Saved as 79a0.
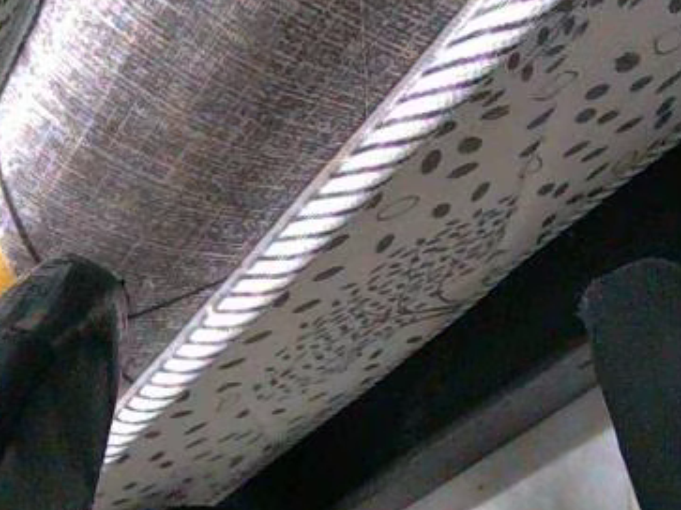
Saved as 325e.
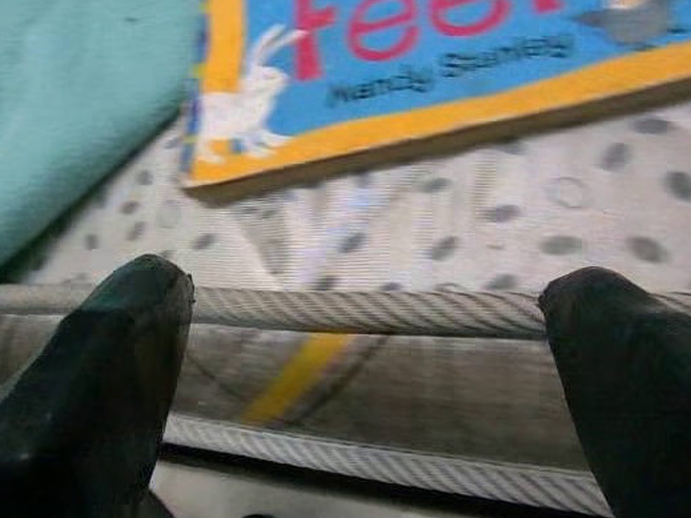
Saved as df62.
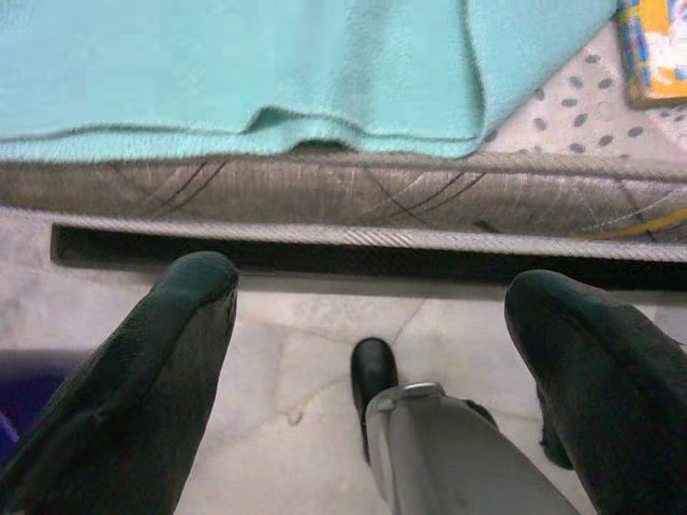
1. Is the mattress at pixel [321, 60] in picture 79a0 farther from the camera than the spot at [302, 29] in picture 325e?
no
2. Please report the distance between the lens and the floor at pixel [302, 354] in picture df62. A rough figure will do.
0.66m
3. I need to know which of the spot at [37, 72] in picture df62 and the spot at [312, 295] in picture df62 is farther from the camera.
the spot at [312, 295] in picture df62
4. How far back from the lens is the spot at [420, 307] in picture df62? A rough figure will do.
0.67m
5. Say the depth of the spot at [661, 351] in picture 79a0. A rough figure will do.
0.08m
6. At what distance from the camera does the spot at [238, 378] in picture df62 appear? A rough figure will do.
0.66m
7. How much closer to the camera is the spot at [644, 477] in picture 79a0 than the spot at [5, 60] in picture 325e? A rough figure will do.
0.18m
